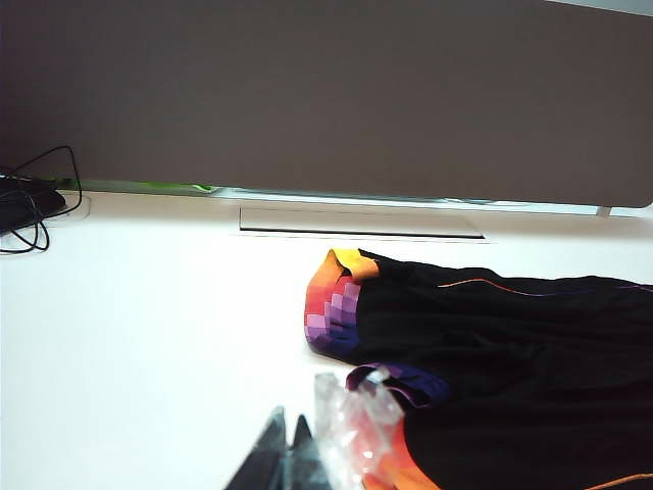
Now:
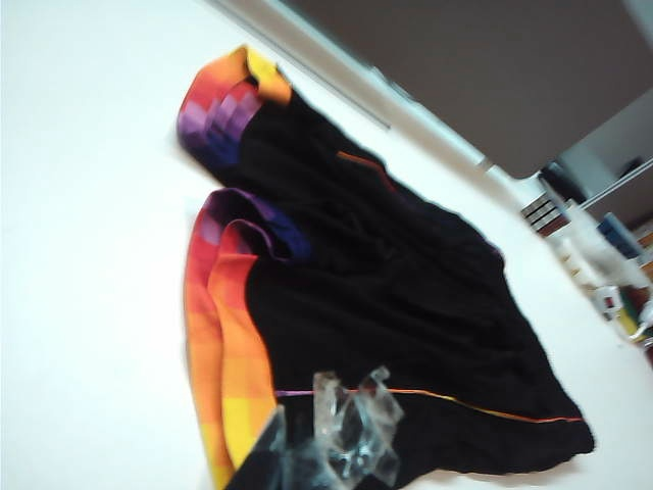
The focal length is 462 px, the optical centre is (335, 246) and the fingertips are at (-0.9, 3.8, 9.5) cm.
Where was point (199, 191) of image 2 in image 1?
[339, 380]
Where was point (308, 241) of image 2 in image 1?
[442, 379]
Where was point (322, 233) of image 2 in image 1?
[454, 364]
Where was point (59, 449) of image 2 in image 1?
out of view
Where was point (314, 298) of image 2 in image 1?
[474, 428]
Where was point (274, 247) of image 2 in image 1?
[413, 398]
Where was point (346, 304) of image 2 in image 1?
[507, 420]
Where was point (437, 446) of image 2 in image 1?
out of view
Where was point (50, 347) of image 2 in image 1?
out of view
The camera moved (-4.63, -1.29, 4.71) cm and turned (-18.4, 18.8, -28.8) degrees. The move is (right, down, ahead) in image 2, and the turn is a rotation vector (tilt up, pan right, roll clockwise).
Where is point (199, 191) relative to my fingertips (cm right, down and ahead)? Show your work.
Match in image 1: (339, 380)
Lens distortion: small
With the camera's turn undone = (339, 380) rotated by (18.4, -18.8, 28.8) degrees = (159, 183)
Disparity in x = 159 - 199 = -40 px
Pixels from centre = 159 - 335 = -176 px
Depth = (focal length · move right - pixels from centre · move ahead) / disparity = (462 · (-4.63) - (-176) · 4.71) / (-40) = (-2139.06 - (-828.96)) / (-40) = -1310.1 / (-40) = 32.8 cm
Right of the camera = (x - centre x) · depth / focal length = (199 - 335) · 32.8 / 462 = -9.7 cm
Down from the camera = (y - centre y) · depth / focal length = (191 - 246) · 32.8 / 462 = -3.9 cm
From the fingertips = (right, down, depth) - fingertips = (-9.7, -3.9, 32.8) - (-0.9, 3.8, 9.5) = (-8.8, -7.7, 23.3) cm
If I closed now, would that point be between the fingertips? no
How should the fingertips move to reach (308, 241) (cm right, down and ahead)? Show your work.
Match in image 1: (442, 379)
Lens distortion: small
With the camera's turn undone = (442, 379) rotated by (18.4, -18.8, 28.8) degrees = (255, 228)
Disparity in x = 255 - 308 = -53 px
Pixels from centre = 255 - 335 = -80 px
Depth = (focal length · move right - pixels from centre · move ahead) / disparity = (462 · (-4.63) - (-80) · 4.71) / (-53) = (-2139.06 - (-376.8)) / (-53) = -1762.26 / (-53) = 33.3 cm
Right of the camera = (x - centre x) · depth / focal length = (308 - 335) · 33.3 / 462 = -1.9 cm
Down from the camera = (y - centre y) · depth / focal length = (241 - 246) · 33.3 / 462 = -0.4 cm
From the fingertips = (right, down, depth) - fingertips = (-1.9, -0.4, 33.3) - (-0.9, 3.8, 9.5) = (-1.0, -4.2, 23.8) cm
If I closed now, would that point be between the fingertips? no
